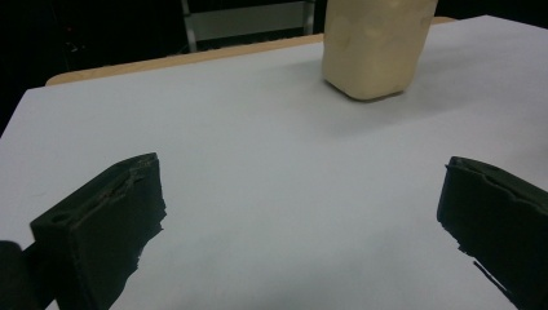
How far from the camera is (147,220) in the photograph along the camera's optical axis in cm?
8.0

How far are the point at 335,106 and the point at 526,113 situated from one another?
7.54 inches

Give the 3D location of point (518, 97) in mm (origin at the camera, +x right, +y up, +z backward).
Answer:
(269, 64, -306)

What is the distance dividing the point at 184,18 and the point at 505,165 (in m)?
1.611

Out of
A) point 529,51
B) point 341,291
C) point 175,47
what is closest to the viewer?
point 341,291

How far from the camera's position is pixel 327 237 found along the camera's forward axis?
0.567 feet

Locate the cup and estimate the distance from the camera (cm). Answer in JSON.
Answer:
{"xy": [375, 45], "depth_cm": 25.5}

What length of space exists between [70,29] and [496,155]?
1857mm

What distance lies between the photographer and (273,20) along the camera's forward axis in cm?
171.5

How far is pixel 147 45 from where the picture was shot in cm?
152.8

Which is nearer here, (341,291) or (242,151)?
(341,291)

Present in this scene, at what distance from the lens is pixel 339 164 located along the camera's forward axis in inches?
8.83

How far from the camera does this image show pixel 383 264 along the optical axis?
0.159 m

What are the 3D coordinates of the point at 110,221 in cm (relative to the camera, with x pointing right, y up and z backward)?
(-3.8, -1.5, -6.5)

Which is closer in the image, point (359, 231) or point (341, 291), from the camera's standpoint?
point (341, 291)

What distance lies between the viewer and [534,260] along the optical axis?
62 millimetres

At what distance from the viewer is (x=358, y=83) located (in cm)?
28.3

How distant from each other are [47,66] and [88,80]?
109.3 centimetres
